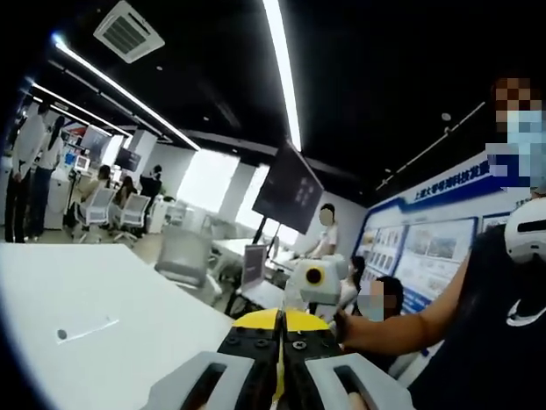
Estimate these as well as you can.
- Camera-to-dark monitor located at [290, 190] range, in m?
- About 0.92 metres from the camera.
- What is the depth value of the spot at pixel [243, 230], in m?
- Around 4.47 metres.
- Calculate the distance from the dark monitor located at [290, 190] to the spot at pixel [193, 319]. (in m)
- It comes to 0.75 metres.
